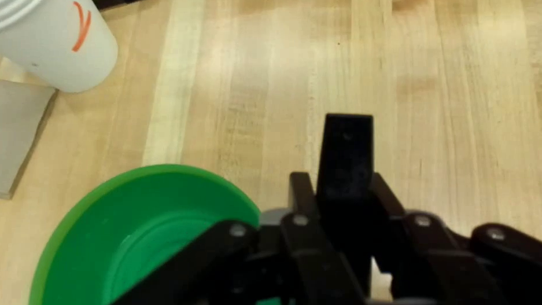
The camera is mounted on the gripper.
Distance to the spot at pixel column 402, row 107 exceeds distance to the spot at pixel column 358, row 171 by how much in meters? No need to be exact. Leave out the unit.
0.11

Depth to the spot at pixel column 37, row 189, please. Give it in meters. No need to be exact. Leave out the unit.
0.29

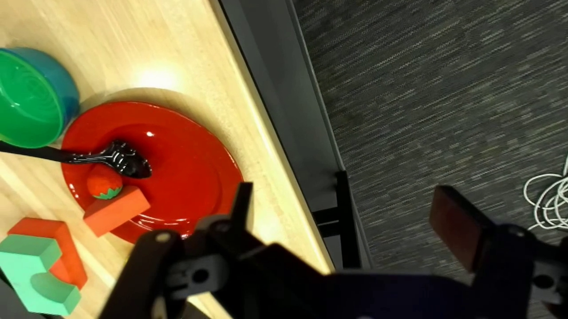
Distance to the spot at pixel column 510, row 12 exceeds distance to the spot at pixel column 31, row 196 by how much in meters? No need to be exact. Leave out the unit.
0.60

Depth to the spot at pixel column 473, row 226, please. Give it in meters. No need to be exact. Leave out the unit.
0.13

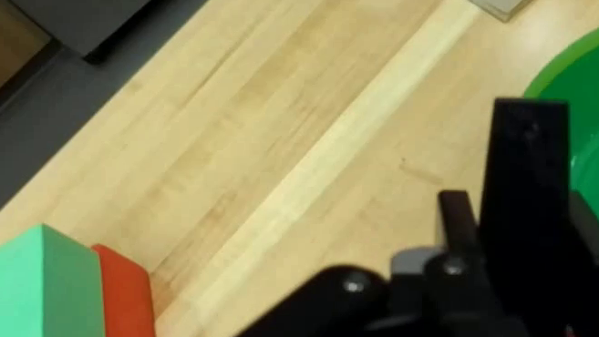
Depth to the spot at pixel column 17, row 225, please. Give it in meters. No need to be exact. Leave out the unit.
0.48

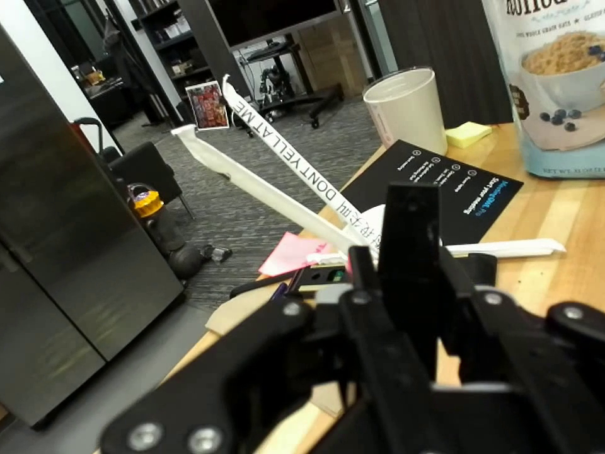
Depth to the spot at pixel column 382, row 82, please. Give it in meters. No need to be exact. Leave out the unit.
0.67

